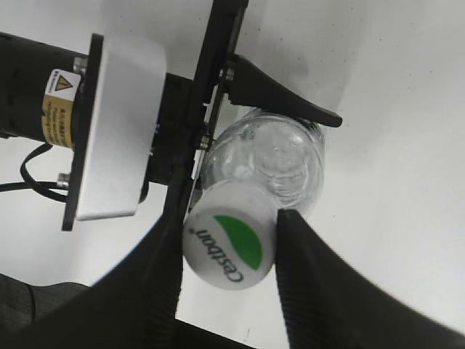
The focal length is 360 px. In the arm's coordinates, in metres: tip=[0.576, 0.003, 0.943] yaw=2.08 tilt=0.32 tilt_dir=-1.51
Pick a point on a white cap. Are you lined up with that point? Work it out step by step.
White cap: at (229, 246)
Where the gripper would land: (231, 236)
Error right in the image ~ 0.001 m
Error up in the image ~ 0.000 m
Image right, in the arm's axes = (cos(yaw), sin(yaw)) = (cos(2.08), sin(2.08)) = (-0.487, 0.873)
Image up, in the arm's axes = (-sin(yaw), cos(yaw)) = (-0.873, -0.487)
Move = error right * image right + error up * image up = 0.001 * (-0.487, 0.873) + 0.000 * (-0.873, -0.487) = (0.000, 0.001) m
Target = tip + move = (0.576, 0.003) + (0.000, 0.001) = (0.576, 0.004) m
Distance to move = sqrt(0.000**2 + 0.001**2) = 0.001 m
Lined up (within 0.02 m)? 0.001 < 0.02, so yes
